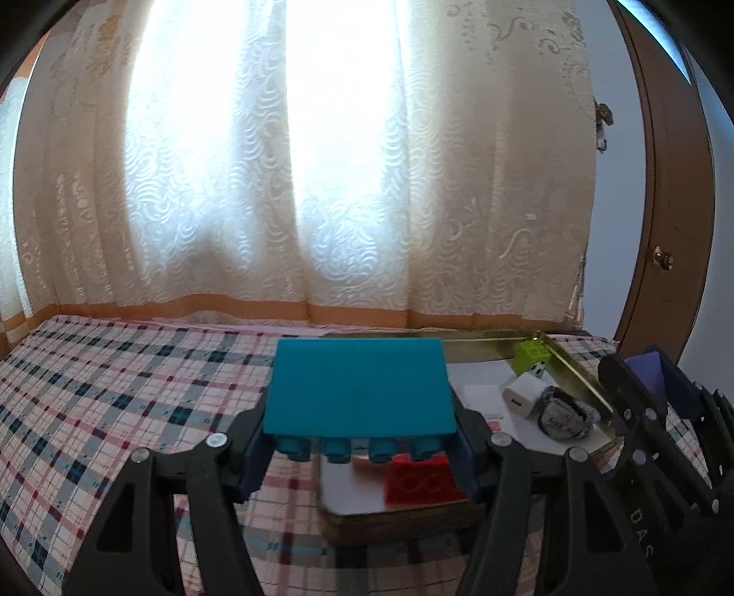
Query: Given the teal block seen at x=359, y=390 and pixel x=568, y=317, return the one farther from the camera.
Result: pixel x=568, y=317
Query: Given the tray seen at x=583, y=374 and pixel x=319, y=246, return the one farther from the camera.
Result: pixel x=319, y=246
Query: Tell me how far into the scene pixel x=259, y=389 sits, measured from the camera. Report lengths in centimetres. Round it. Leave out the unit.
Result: 27
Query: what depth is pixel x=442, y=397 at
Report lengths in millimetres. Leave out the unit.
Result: 88
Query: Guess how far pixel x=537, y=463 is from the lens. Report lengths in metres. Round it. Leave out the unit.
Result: 0.06
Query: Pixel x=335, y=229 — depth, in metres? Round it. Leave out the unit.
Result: 0.34
